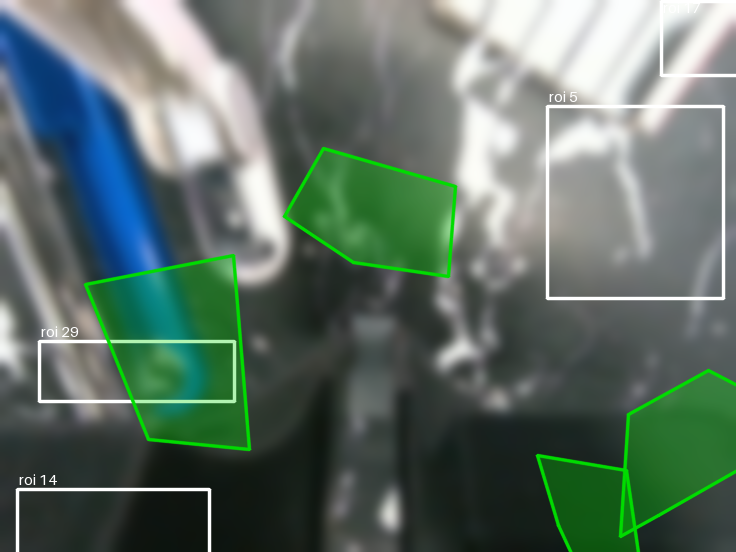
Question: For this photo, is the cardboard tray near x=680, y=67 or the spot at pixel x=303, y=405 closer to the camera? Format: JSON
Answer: {"value": "spot at pixel x=303, y=405"}

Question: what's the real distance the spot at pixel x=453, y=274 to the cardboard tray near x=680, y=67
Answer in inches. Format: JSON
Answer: {"value_in": 3.5}

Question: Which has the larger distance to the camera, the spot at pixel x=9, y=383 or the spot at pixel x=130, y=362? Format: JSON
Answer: {"value": "spot at pixel x=9, y=383"}

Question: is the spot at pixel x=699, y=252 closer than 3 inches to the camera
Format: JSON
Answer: {"value": false}

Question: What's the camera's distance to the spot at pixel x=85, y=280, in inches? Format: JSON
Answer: {"value_in": 5.9}

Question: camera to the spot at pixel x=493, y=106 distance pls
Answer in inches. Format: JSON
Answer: {"value_in": 5.9}

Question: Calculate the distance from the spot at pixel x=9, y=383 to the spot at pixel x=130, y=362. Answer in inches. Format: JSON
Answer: {"value_in": 2.9}

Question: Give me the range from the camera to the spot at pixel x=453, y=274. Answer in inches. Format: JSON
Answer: {"value_in": 6.8}

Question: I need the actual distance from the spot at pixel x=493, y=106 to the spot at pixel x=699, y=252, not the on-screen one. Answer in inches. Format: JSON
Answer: {"value_in": 3.5}

